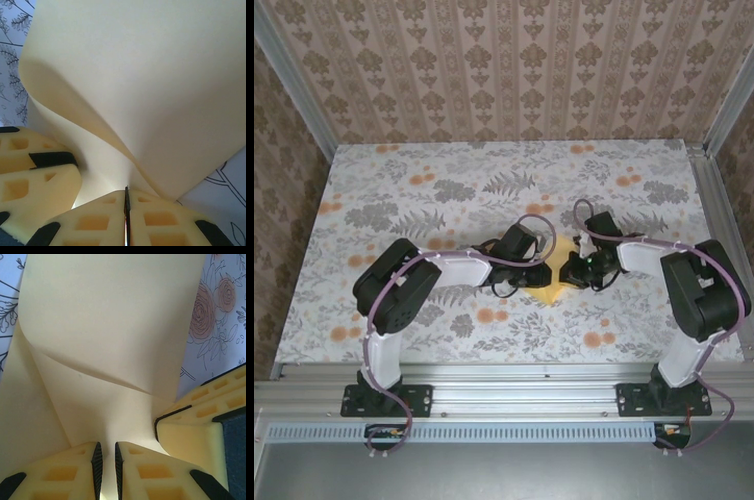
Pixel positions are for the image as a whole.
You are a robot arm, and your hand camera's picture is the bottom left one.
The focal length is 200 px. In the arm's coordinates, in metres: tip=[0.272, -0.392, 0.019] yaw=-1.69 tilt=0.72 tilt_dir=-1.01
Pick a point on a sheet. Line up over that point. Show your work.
Sheet: at (108, 320)
Where the gripper would land: (104, 448)
Error right in the image ≈ 0.003 m
Error up in the image ≈ 0.061 m
Image right, in the arm's axes = (cos(yaw), sin(yaw)) = (cos(-1.69), sin(-1.69)) = (-0.119, -0.993)
Image up, in the arm's axes = (-sin(yaw), cos(yaw)) = (0.993, -0.119)
Move = error right × image right + error up × image up = 0.003 × (-0.119, -0.993) + 0.061 × (0.993, -0.119) = (0.060, -0.010) m
New position = tip + move = (0.272, -0.392) + (0.060, -0.010) = (0.332, -0.402) m
Distance to move = √(0.060² + (-0.010)²) = 0.061 m
Lined up before the move (within 0.02 m)? 0.061 ≥ 0.02, so no
